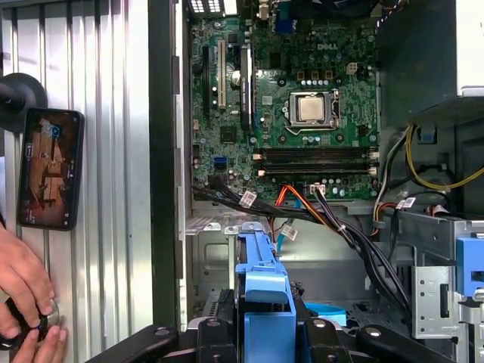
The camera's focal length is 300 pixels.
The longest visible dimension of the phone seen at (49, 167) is one hundred sixty-four millimetres.
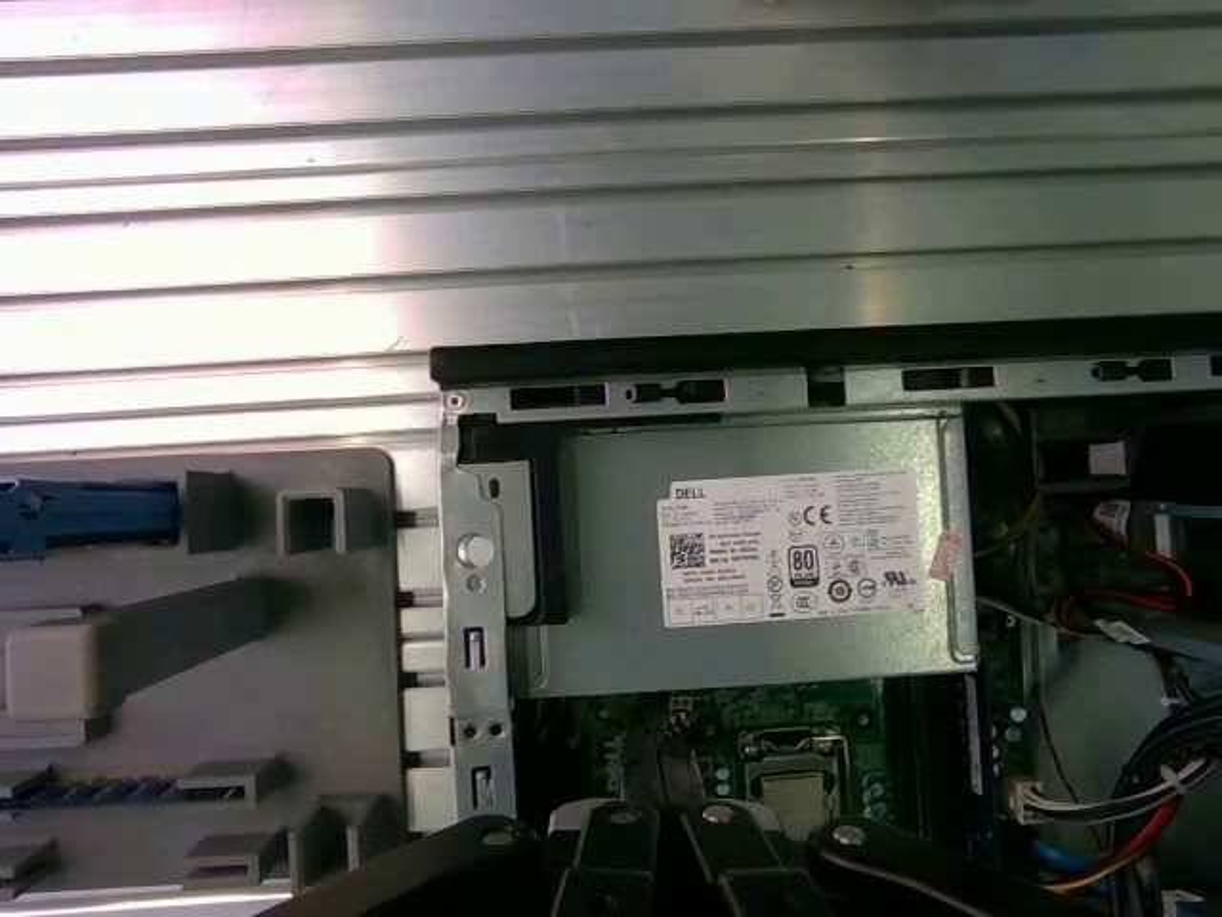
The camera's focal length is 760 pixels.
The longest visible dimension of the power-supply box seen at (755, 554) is one hundred seventeen millimetres.
